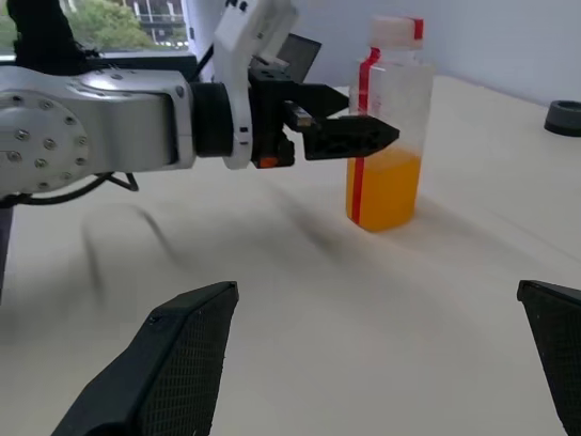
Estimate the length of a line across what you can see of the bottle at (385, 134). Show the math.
Physical size ≈ 16.3 cm
Edge pixels: (373, 231), (400, 18)
Size in pixels = √((400 - 373)² + (231 - 18)²) = 215 px
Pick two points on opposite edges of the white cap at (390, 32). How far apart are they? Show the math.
Physical size ≈ 3.7 cm
Edge pixels: (372, 31), (423, 34)
Size in pixels = √((423 - 372)² + (34 - 31)²) = 51 px
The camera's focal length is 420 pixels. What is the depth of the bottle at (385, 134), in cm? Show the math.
Depth = focal length × physical size / size in pixels = 420 × 16.3 / 215 = 31.8 cm
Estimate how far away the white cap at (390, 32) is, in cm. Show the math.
Depth = focal length × physical size / size in pixels = 420 × 3.7 / 51 = 30.5 cm
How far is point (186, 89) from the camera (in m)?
0.259
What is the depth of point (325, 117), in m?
0.312
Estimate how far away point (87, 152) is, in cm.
24.3
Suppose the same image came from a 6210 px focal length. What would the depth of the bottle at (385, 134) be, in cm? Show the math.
Depth = focal length × physical size / size in pixels = 6210 × 16.3 / 215 = 470.8 cm
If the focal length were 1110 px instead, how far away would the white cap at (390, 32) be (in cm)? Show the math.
Depth = focal length × physical size / size in pixels = 1110 × 3.7 / 51 = 80.5 cm
